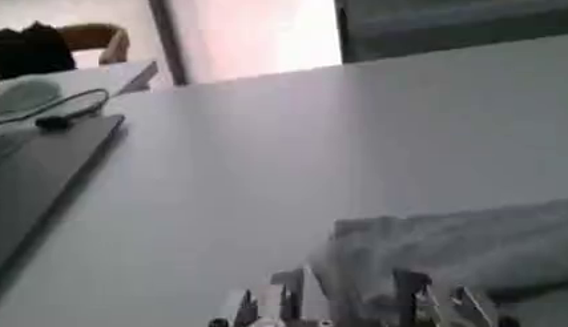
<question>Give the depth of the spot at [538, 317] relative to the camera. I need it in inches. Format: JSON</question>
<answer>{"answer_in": 8.0}</answer>
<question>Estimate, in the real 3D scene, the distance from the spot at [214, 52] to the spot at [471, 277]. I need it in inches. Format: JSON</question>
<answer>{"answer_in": 66.3}</answer>
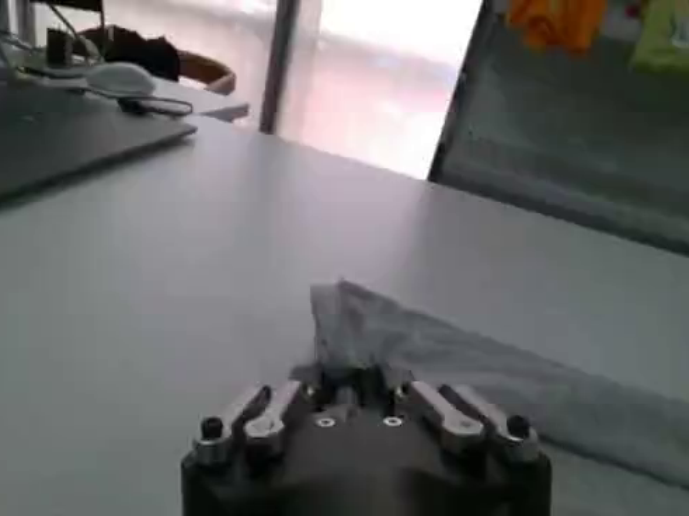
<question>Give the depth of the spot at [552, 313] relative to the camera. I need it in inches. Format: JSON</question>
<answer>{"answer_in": 13.9}</answer>
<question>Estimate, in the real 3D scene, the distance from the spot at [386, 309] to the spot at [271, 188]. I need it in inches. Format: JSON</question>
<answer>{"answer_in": 9.0}</answer>
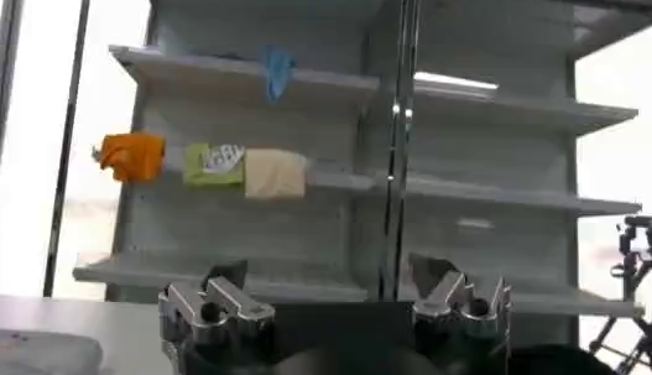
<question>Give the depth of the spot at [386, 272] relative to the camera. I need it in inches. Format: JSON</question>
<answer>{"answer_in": 48.2}</answer>
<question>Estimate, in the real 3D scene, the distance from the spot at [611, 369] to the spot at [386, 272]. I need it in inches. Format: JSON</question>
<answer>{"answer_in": 31.8}</answer>
